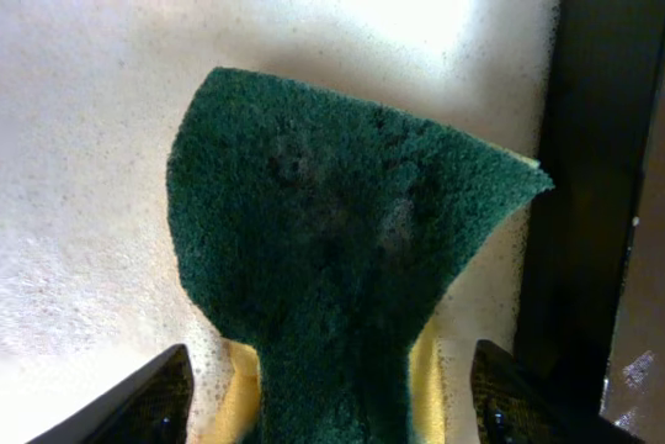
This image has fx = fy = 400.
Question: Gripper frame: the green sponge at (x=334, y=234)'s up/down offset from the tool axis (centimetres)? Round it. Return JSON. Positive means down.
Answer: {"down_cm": -4}

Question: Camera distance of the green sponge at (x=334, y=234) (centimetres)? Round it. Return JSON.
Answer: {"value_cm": 8}

